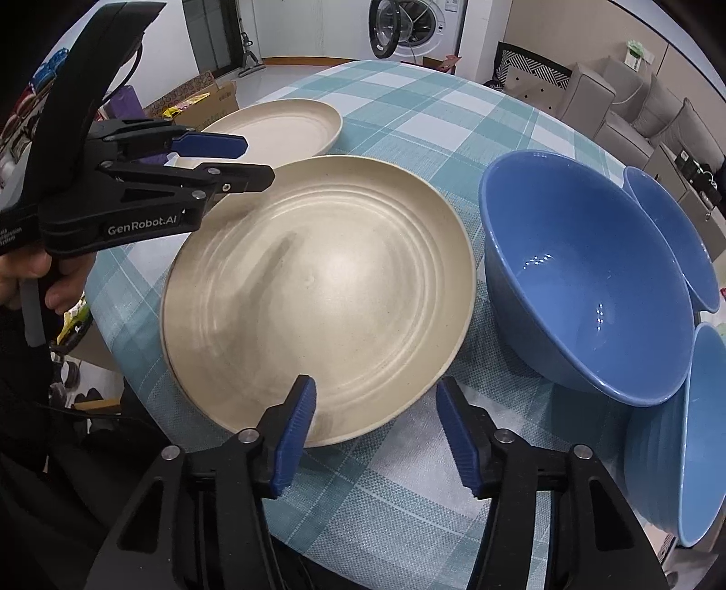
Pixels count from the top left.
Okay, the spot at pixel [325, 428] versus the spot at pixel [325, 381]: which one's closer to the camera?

spot at pixel [325, 428]

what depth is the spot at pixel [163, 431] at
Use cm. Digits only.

14.0

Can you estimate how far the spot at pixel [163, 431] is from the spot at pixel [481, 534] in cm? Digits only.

22.2

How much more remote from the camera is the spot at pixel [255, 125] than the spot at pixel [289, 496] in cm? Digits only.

14.3

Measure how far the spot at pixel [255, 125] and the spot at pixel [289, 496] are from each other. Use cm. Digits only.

39.4

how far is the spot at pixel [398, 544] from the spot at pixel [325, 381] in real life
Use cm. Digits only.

11.1

